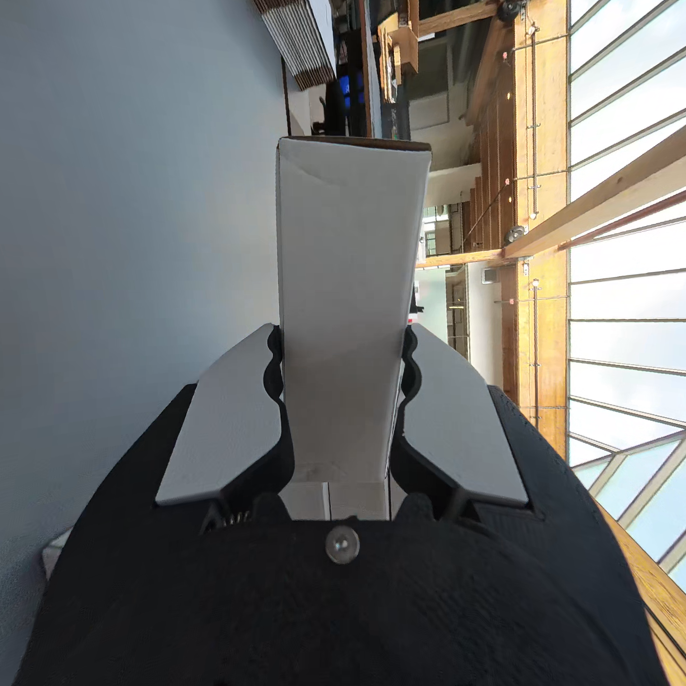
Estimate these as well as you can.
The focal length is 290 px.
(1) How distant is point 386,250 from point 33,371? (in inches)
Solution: The distance is about 9 in.
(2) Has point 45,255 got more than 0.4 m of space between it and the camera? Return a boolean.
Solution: false
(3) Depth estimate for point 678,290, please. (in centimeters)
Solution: 446 cm from the camera.
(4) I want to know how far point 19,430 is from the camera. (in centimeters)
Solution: 18 cm.
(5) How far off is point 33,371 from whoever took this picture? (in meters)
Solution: I'd say 0.19 m.
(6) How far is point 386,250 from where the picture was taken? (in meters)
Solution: It's 0.11 m away.
